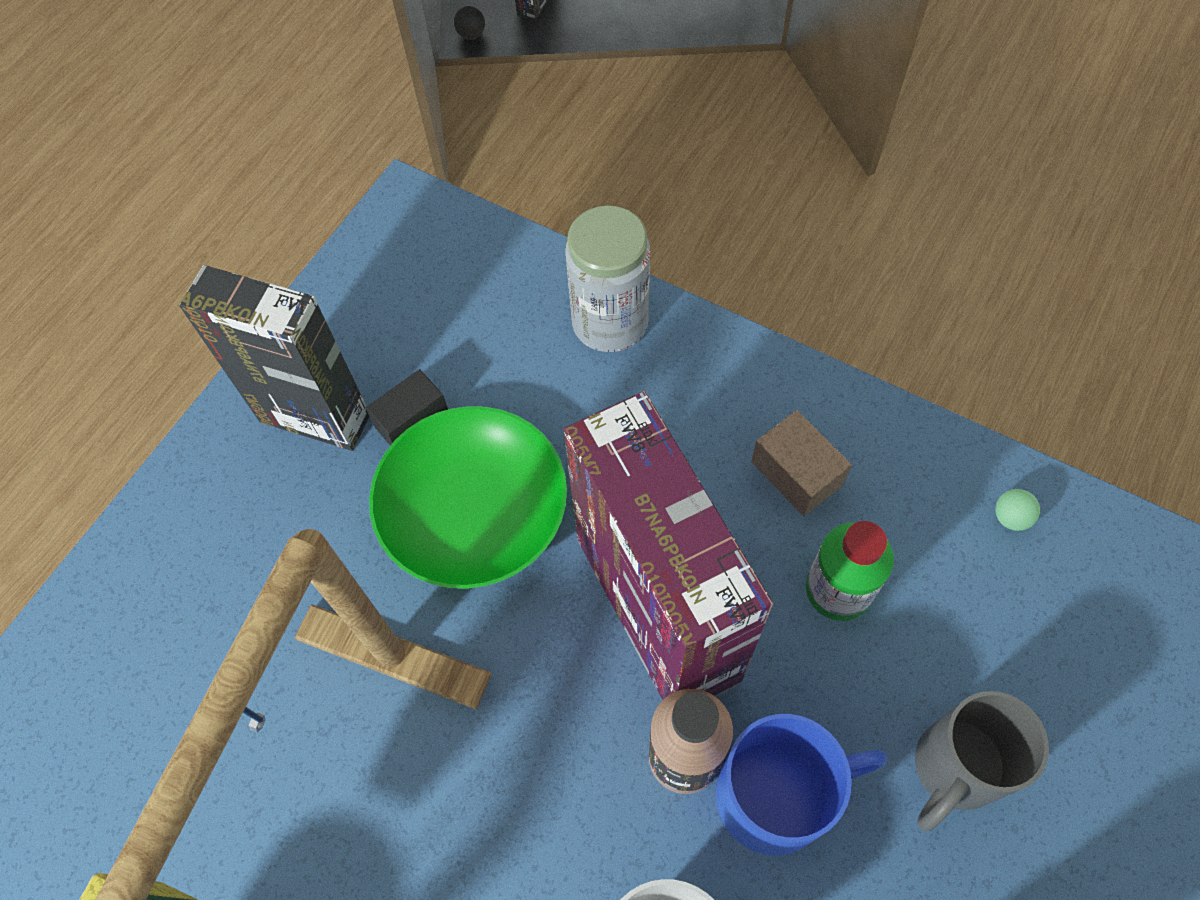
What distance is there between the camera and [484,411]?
0.917 metres

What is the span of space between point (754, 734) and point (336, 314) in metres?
0.544

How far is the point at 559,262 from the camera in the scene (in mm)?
1020

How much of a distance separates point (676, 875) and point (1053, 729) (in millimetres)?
311

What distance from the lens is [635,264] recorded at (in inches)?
34.14

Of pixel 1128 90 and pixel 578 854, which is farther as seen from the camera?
pixel 1128 90

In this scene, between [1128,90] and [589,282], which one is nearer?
[589,282]

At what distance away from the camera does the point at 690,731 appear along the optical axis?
0.677m

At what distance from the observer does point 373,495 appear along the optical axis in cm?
88.5

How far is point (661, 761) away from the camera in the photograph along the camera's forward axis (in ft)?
2.390

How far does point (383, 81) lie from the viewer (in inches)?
76.11

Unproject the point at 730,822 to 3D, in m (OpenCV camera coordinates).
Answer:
(0.094, 0.267, 0.761)

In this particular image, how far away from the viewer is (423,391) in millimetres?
915

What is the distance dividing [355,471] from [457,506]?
0.099 metres

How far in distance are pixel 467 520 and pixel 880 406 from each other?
377 mm

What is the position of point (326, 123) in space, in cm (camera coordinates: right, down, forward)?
(-48.7, -58.2, 189.3)

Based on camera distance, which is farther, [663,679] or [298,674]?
[298,674]
